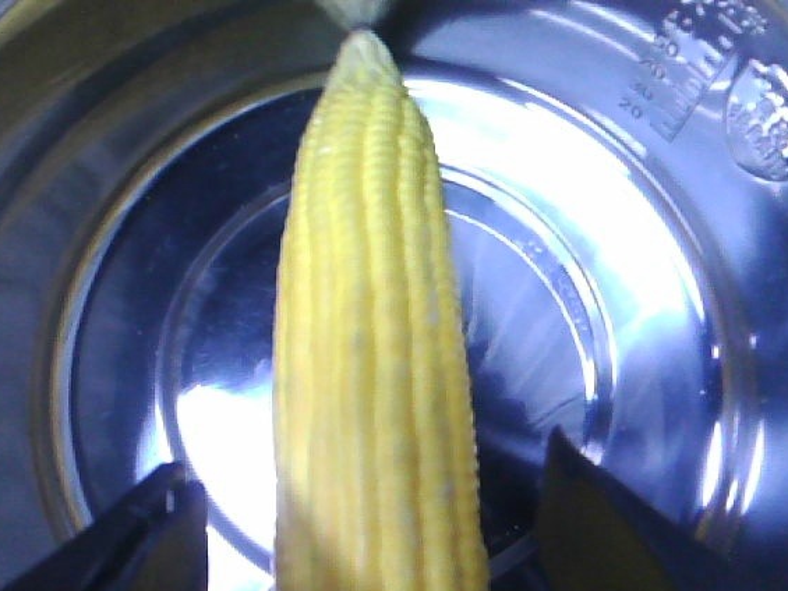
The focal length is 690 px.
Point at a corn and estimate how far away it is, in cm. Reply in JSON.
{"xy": [381, 404], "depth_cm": 11.4}
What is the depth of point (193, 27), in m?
0.170
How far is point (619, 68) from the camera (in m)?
0.171
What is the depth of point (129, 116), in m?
0.179
